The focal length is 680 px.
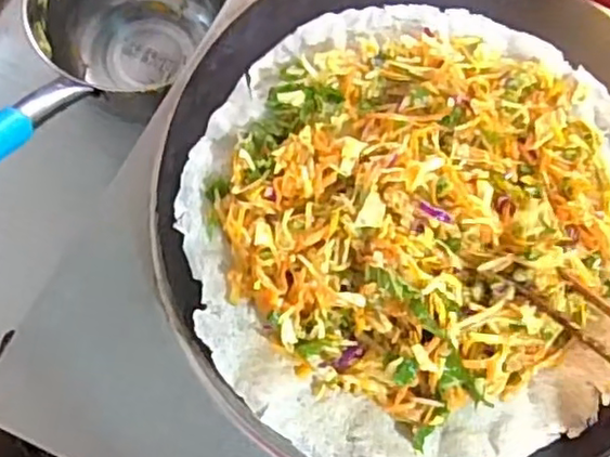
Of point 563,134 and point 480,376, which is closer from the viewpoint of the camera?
point 480,376

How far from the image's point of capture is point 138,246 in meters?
0.481

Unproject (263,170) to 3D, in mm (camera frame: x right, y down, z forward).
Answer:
(-26, -38, 451)

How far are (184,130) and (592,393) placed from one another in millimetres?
325

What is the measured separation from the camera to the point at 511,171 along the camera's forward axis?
46.6 cm

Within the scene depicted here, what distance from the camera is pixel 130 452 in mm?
454

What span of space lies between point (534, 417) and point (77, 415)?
0.978ft

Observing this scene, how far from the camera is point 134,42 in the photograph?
66.0 centimetres

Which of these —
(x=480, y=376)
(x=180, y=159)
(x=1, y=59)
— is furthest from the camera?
(x=1, y=59)

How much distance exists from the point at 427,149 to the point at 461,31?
0.106 meters

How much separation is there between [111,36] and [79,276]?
28.4 centimetres

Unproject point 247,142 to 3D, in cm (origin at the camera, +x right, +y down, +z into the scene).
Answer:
(-3.7, -5.8, 46.0)

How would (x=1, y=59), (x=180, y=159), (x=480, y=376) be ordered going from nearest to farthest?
(x=480, y=376), (x=180, y=159), (x=1, y=59)

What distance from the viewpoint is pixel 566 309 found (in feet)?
1.427

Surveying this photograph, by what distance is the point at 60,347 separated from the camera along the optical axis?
1.515 feet

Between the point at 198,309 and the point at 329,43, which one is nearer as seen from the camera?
the point at 198,309

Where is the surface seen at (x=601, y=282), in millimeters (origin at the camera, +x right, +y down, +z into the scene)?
(200, 36, 441)

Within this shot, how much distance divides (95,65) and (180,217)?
26.9cm

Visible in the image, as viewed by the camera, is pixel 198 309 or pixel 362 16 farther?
pixel 362 16

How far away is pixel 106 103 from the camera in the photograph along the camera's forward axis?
0.569 meters

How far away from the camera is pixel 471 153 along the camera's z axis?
462 mm

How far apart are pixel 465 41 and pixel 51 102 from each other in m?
0.305

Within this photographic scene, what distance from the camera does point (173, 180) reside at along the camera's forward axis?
0.459 metres
